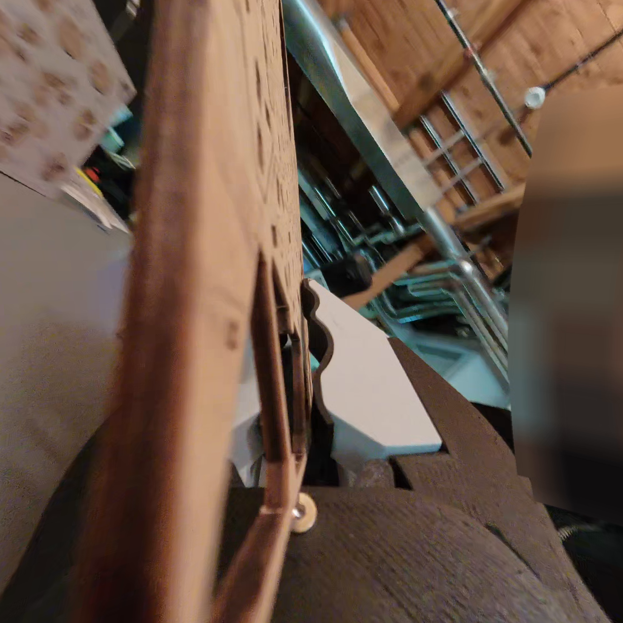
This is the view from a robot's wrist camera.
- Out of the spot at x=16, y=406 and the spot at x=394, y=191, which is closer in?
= spot at x=16, y=406
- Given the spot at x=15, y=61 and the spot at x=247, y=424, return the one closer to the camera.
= spot at x=247, y=424
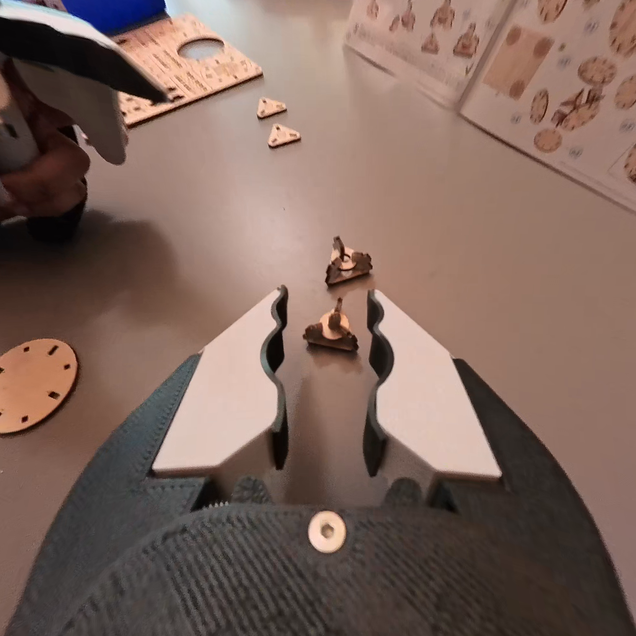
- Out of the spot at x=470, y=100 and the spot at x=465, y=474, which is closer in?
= spot at x=465, y=474
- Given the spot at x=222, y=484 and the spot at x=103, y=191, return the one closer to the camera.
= spot at x=222, y=484
